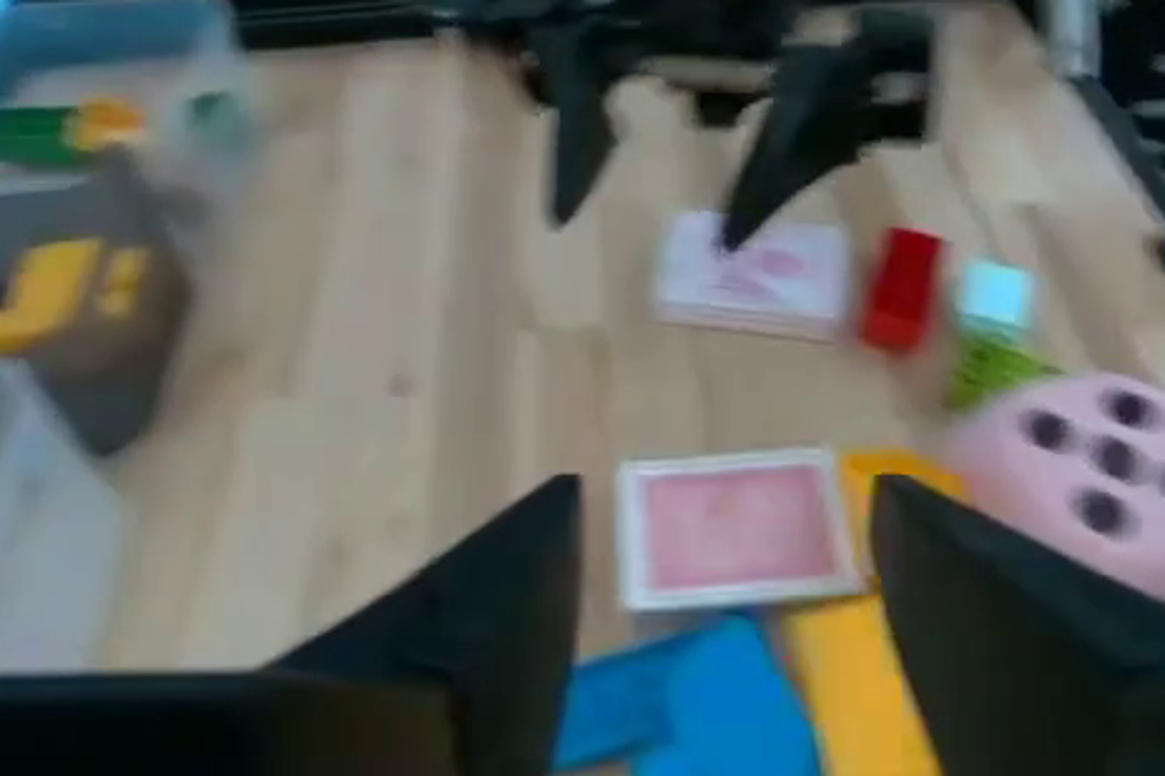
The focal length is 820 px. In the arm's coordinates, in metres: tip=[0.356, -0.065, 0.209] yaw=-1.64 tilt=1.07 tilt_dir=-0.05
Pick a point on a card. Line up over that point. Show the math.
Card: pixel (736, 536)
Going straight down, the gripper lands: below the picture
Gap right in the picture ≈ 0.009 m
Gap up in the picture ≈ 0.108 m
Picture right, in the arm's axes = (cos(yaw), sin(yaw)) = (cos(-1.64), sin(-1.64)) = (-0.069, -0.998)
Picture up, in the arm's axes = (-sin(yaw), cos(yaw)) = (0.998, -0.069)
Move = gap right * picture right + gap up * picture up = 0.009 * (-0.069, -0.998) + 0.108 * (0.998, -0.069) = (0.107, -0.016) m
New position = tip + move = (0.356, -0.065) + (0.107, -0.016) = (0.463, -0.081) m
Length of the move = sqrt(0.107^2 + (-0.016)^2) = 0.108 m
Lined up before moving (within 0.02 m)? 0.108 >= 0.02, so no
